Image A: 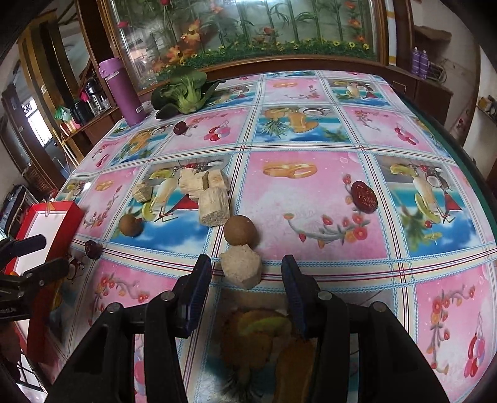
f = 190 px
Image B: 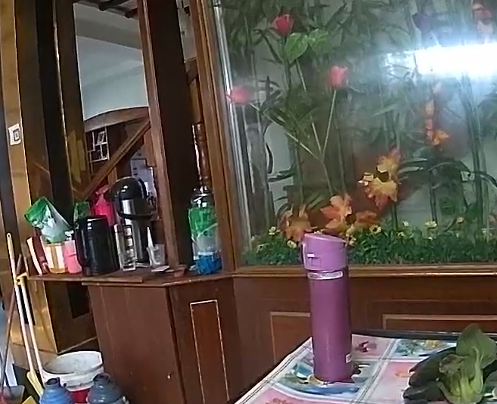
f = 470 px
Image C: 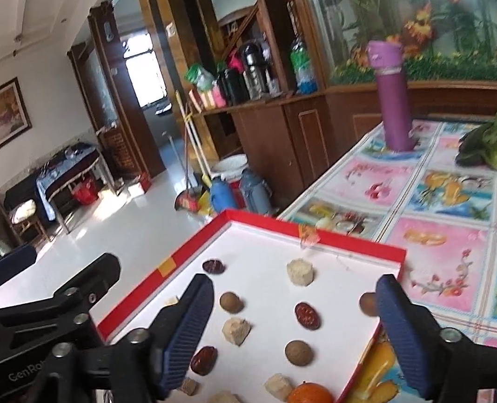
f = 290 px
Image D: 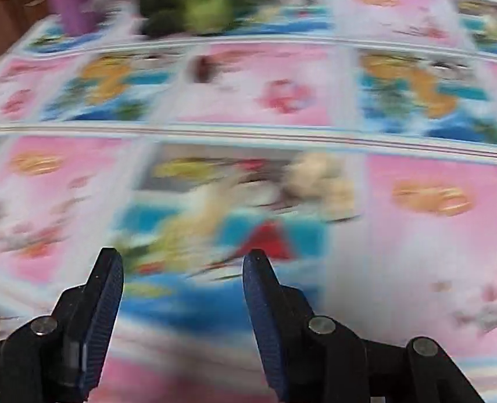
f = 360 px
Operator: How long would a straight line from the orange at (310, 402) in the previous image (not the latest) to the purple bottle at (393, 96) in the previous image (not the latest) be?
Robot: I get 0.505 meters.
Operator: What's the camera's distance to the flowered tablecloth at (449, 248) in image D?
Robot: Around 0.173 meters.
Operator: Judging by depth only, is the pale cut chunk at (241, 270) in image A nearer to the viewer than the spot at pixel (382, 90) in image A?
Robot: yes
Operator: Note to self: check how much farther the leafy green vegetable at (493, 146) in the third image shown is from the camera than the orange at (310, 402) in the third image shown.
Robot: That's about 0.162 meters.
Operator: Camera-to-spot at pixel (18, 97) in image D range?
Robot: I'd say 0.329 meters.
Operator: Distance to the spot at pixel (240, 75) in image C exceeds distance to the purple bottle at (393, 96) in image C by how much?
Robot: Roughly 1.200 meters farther from the camera.
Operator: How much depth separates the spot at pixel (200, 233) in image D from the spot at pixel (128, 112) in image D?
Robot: Approximately 0.080 meters.
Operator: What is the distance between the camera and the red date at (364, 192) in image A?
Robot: It's roughly 0.135 meters from the lens.
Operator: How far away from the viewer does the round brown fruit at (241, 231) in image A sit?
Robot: About 0.129 meters from the camera.
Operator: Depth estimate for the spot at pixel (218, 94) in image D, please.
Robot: 0.280 meters, roughly.
